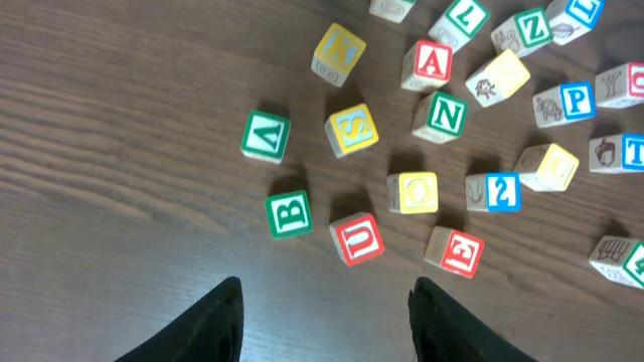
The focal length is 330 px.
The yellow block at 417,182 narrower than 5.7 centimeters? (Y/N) Y
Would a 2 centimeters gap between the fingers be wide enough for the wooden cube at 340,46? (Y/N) N
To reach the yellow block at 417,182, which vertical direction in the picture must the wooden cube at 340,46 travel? down
